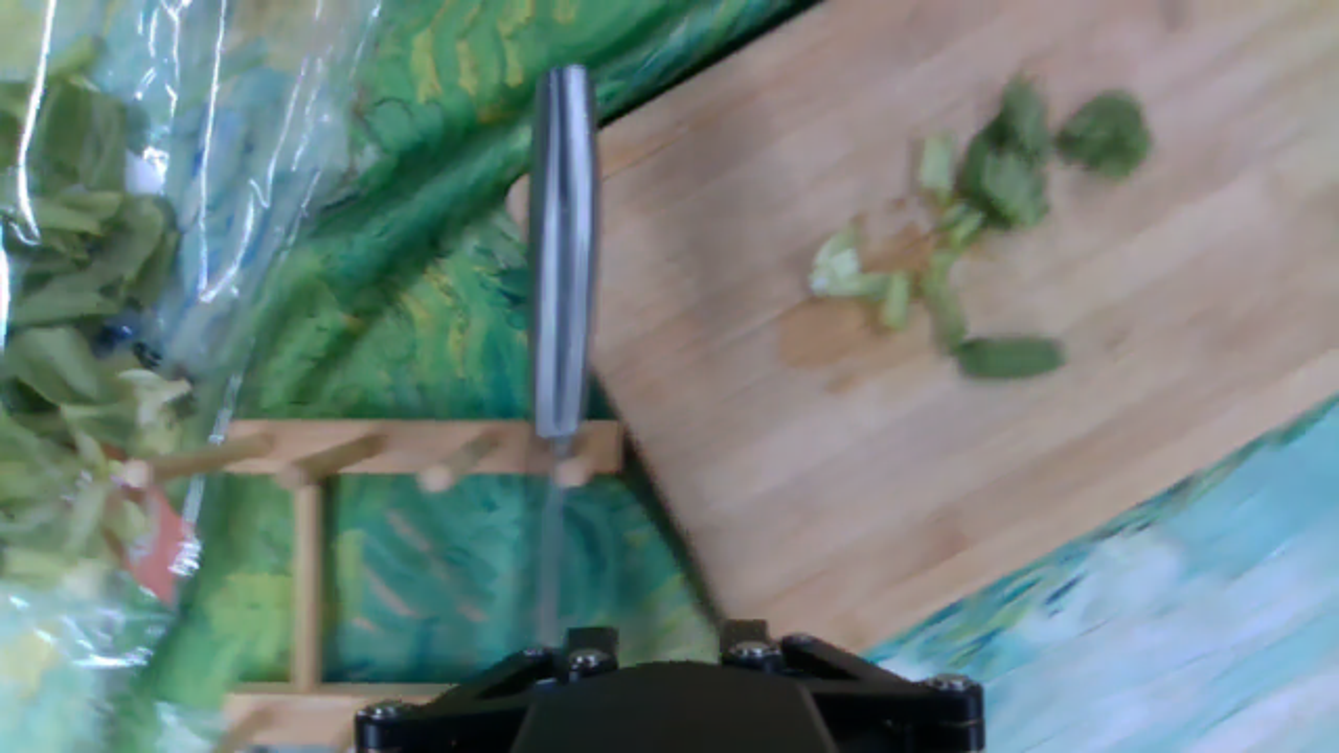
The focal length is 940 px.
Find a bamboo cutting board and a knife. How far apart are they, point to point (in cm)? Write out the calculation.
Bamboo cutting board: pixel (871, 482), depth ≈ 39.1 cm
Knife: pixel (565, 168), depth ≈ 29.9 cm
Offset in the image plane ≈ 15.8 cm
Depth offset = 39.1 - 29.9 = 9.2 cm
Total distance = sqrt(offset in the image plane^2 + depth offset^2) = sqrt(15.8^2 + 9.2^2) = 18.3 cm
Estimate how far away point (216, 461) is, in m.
0.348
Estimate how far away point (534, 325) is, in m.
0.303
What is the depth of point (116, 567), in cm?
39.2
